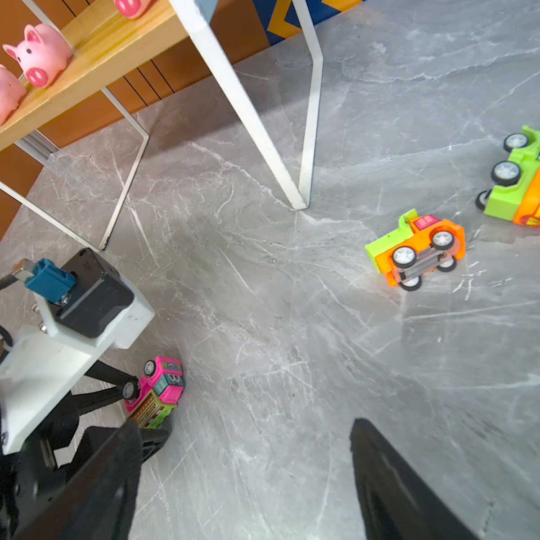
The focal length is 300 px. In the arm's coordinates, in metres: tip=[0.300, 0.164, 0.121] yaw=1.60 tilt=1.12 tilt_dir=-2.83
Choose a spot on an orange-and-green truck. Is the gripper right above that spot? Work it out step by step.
Orange-and-green truck: pixel (533, 178)
Where the gripper would land: (336, 450)
Offset right in the image: about 0.135 m
Offset up in the image: about 0.116 m
Image right, in the arm's axes = (cos(yaw), sin(yaw)) = (cos(1.60), sin(1.60)) = (-0.029, 1.000)
Image up, in the arm's axes = (-sin(yaw), cos(yaw)) = (-1.000, -0.029)
Move = offset right * image right + offset up * image up = 0.135 * (-0.029, 1.000) + 0.116 * (-1.000, -0.029) = (-0.120, 0.132) m
Target = tip + move = (0.300, 0.164) + (-0.120, 0.132) = (0.180, 0.296) m
Distance to move = sqrt((-0.120)^2 + 0.132^2) = 0.178 m
Lined up (within 0.02 m)? 0.178 >= 0.02, so no
